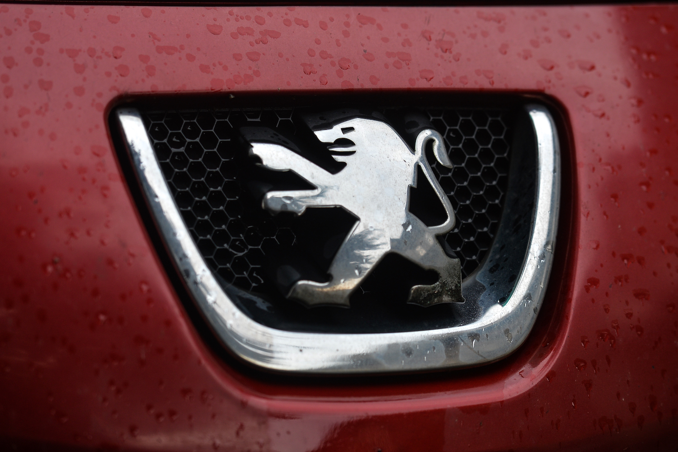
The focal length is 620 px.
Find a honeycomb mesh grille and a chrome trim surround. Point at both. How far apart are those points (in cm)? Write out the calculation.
Honeycomb mesh grille: pixel (261, 232), depth ≈ 20.8 cm
Chrome trim surround: pixel (363, 349), depth ≈ 19.4 cm
Gap in the image plane ≈ 4.9 cm
Depth gap = 20.8 - 19.4 = 1.4 cm
Distance = √(gap in the image plane² + depth gap²) = √(4.9² + 1.4²) = 5.1 cm
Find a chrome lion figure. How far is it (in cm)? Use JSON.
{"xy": [371, 205], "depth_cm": 19.9}
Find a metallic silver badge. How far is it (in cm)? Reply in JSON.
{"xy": [368, 240], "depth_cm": 19.7}
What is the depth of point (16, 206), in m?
0.177
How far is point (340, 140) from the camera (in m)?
0.203
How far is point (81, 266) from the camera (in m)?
0.178
